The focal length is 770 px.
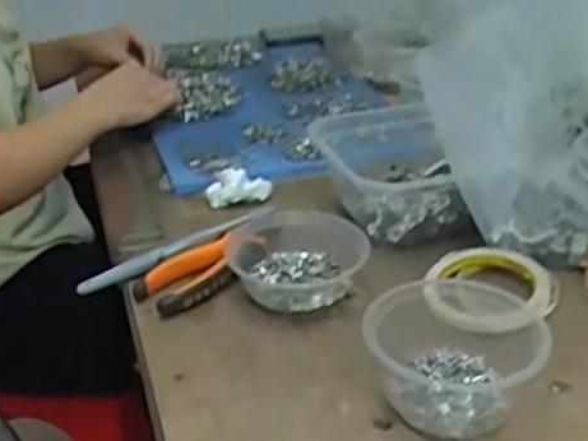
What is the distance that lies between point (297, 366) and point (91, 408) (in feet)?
1.714

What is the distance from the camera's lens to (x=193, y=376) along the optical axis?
55.2cm

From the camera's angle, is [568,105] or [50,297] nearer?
[568,105]

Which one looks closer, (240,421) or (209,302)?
(240,421)

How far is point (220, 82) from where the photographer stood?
100.2cm

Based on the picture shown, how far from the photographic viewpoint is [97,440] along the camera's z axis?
100.7cm

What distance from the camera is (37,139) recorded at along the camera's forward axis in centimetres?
77.7

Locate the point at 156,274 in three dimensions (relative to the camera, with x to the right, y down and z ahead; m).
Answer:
(-0.114, 0.045, 0.640)

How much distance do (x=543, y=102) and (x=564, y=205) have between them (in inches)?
3.71

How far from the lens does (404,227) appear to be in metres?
0.682

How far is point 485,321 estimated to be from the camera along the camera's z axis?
1.916ft

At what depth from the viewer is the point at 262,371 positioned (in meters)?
0.555

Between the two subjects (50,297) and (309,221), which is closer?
(309,221)

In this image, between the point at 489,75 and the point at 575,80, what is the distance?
0.445 feet

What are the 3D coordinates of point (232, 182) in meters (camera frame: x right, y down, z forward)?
(-0.060, -0.037, 0.763)

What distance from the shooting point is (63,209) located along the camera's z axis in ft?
3.072

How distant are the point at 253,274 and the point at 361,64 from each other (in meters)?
0.531

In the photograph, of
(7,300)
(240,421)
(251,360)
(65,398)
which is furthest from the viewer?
(65,398)

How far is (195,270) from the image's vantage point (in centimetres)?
64.8

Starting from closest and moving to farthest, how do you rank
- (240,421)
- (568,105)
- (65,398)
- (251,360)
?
(240,421), (251,360), (568,105), (65,398)

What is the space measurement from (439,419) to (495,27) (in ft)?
1.050

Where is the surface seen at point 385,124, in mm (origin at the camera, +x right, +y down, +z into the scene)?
(104, -109, 875)

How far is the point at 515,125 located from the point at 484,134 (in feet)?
0.104
